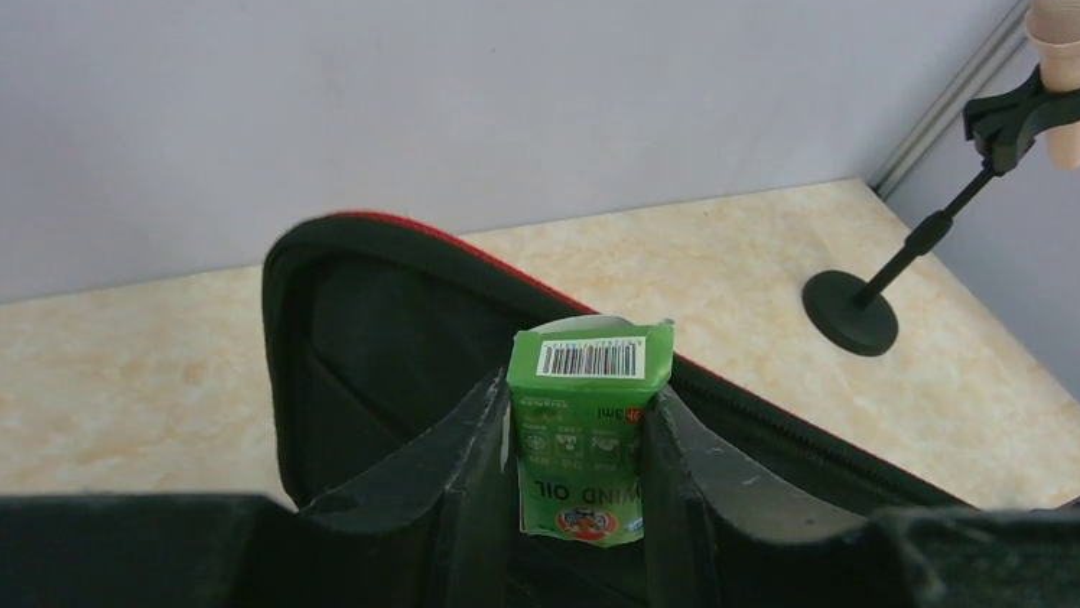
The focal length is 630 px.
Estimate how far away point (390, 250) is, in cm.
15.2
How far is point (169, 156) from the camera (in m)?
0.41
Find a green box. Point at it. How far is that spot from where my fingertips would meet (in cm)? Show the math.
Where the fingertips would meet: pixel (574, 390), depth ≈ 14.9 cm
Green box: pixel (589, 448), depth ≈ 13.1 cm
Forward = object depth - fingertip depth = 13.1 - 14.9 = -1.8 cm
Right of the fingertips ≈ 0.3 cm
Down from the fingertips ≈ 1.0 cm
Straight-line distance = √(forward² + right² + down²) = √((-1.8)² + 0.3² + 1.0²) = 2.1 cm
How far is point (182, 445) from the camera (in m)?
0.40
